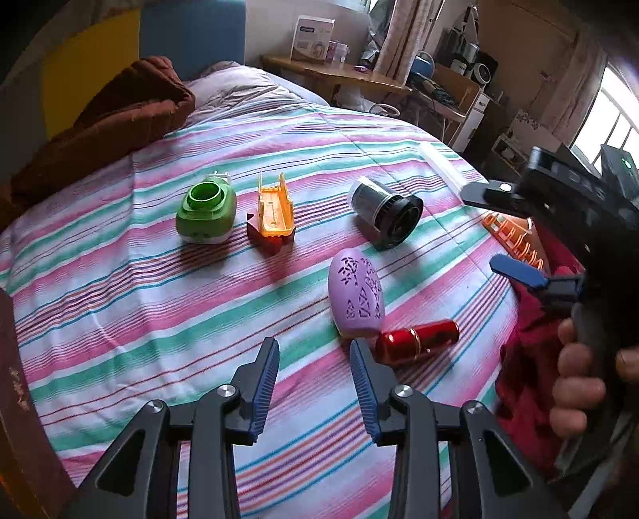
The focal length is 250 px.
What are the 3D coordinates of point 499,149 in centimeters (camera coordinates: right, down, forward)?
(172.7, -120.5, 156.3)

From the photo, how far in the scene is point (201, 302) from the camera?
0.171 metres

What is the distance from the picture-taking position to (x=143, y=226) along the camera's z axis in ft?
0.638

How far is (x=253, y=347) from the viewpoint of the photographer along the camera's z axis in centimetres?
16.1

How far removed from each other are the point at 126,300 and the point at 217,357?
0.304 feet

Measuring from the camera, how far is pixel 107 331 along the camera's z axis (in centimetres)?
13.7

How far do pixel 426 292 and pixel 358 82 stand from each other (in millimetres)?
854

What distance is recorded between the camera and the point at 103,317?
5.58 inches

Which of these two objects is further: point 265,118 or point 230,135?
point 265,118

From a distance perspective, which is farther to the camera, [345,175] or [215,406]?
[345,175]

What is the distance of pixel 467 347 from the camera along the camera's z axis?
0.188m

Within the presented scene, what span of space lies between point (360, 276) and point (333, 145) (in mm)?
253

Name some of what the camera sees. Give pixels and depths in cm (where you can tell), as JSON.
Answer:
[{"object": "green holder", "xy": [206, 213], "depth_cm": 17.7}, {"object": "orange case", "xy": [274, 211], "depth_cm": 19.2}, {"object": "brown blanket", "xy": [120, 119]}, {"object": "red metallic tube", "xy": [417, 341], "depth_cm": 15.7}, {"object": "striped bedspread", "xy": [160, 304], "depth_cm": 16.1}]

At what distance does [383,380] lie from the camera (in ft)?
0.274

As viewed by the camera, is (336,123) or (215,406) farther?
(336,123)

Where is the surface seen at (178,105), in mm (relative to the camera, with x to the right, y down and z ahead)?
(-187, -241, 238)

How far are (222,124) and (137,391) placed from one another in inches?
15.09

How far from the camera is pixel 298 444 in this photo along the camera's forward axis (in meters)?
0.129
